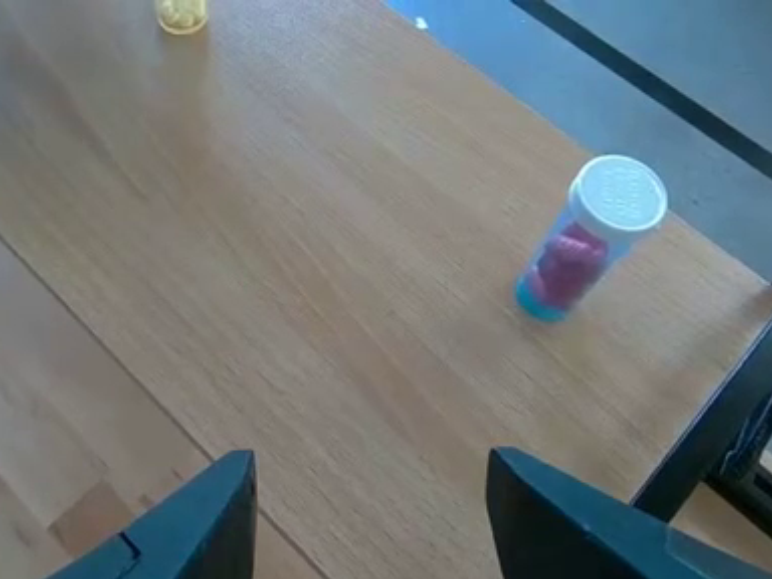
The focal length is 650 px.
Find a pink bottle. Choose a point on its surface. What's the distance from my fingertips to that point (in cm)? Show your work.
Where the fingertips would meet: pixel (382, 474), depth ≈ 10.9 cm
Pink bottle: pixel (618, 202), depth ≈ 18.5 cm
Forward = object depth - fingertip depth = 18.5 - 10.9 = 7.6 cm
Right of the fingertips ≈ 7.5 cm
Down from the fingertips ≈ -6.5 cm
Total distance = sqrt(forward^2 + right^2 + down^2) = sqrt(7.6^2 + 7.5^2 + (-6.5)^2) = 12.5 cm
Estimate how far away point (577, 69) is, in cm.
168.7
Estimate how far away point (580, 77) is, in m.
1.678
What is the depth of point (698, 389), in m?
0.231
